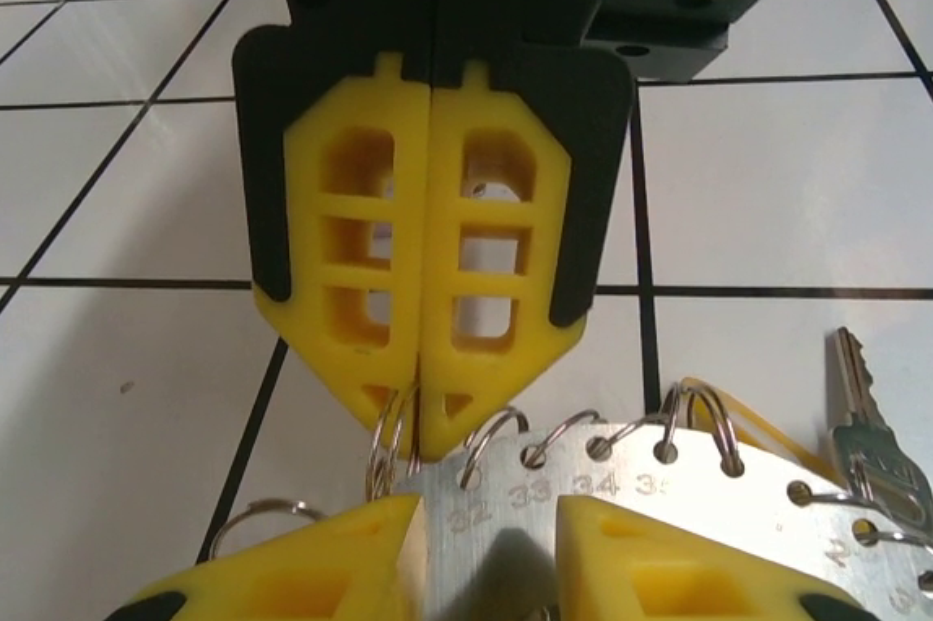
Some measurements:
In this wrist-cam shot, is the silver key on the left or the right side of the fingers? Right.
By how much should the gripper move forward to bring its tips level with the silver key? 2.9cm.
